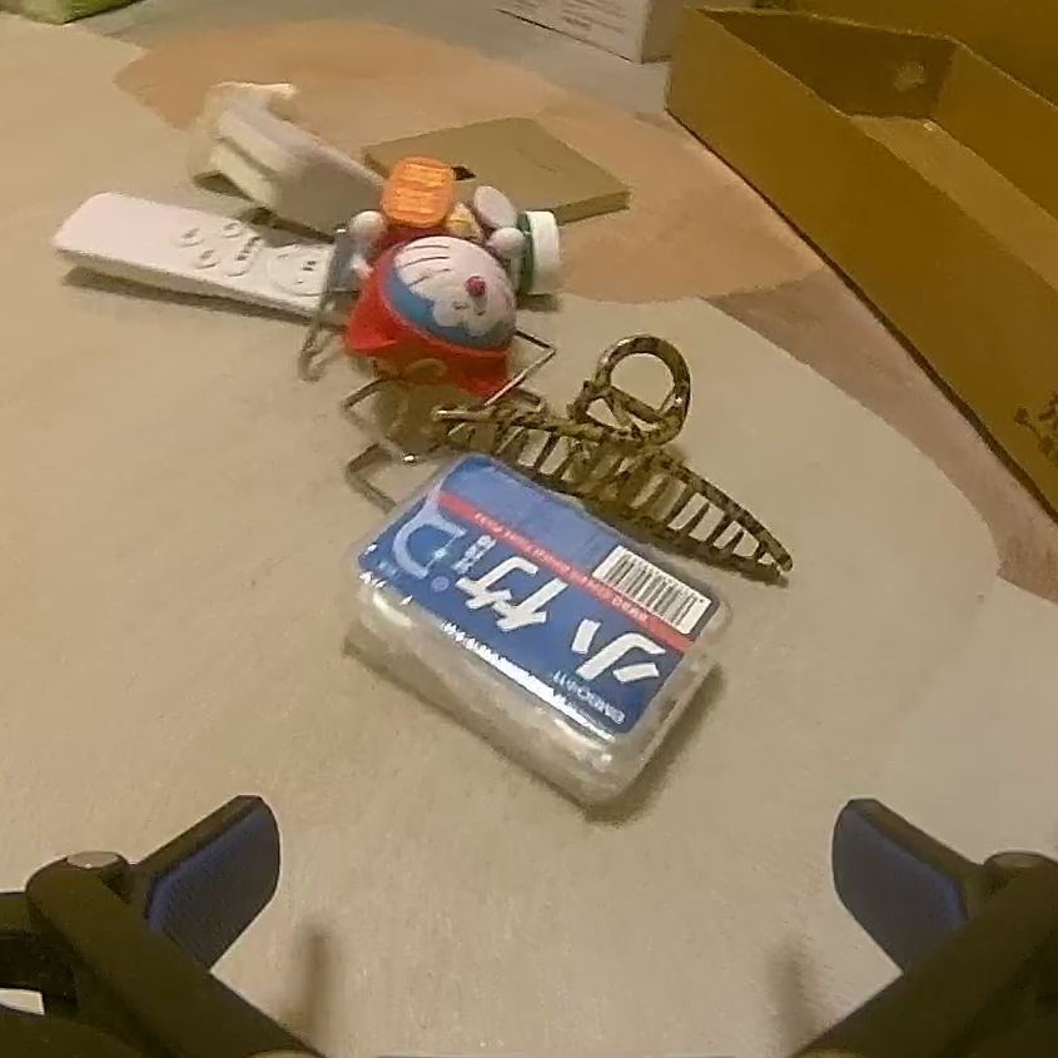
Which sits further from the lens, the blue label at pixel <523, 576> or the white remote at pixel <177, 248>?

the white remote

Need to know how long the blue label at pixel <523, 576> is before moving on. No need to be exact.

roughly 7 cm

